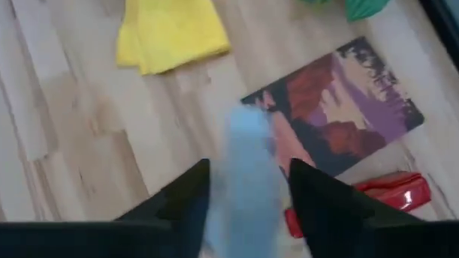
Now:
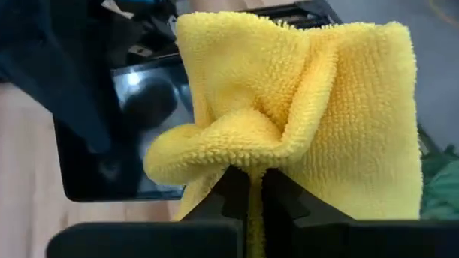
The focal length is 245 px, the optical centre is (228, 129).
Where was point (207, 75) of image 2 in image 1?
out of view
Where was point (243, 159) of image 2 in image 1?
moved
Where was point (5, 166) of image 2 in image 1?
out of view
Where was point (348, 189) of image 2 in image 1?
out of view
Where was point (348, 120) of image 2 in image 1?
out of view
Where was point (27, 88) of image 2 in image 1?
moved
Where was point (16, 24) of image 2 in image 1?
out of view
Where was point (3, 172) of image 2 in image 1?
out of view
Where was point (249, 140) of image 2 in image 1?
out of view
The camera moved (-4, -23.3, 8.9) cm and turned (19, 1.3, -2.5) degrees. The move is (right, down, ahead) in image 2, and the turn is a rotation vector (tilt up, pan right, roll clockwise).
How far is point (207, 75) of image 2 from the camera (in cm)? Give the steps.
Match in image 1: out of view, so can't triangulate
Depth ≈ 10.6 cm
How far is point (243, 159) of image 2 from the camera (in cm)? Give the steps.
Match in image 1: it moved, so can't triangulate
Depth ≈ 8.4 cm
